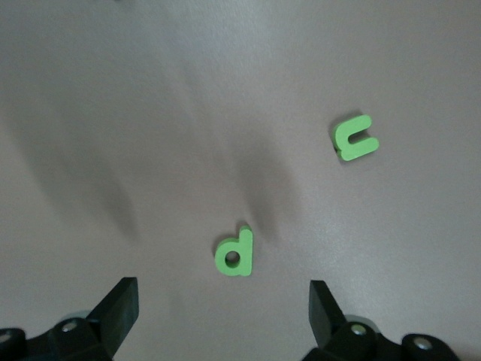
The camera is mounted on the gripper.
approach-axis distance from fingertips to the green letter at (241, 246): 3.3 cm.
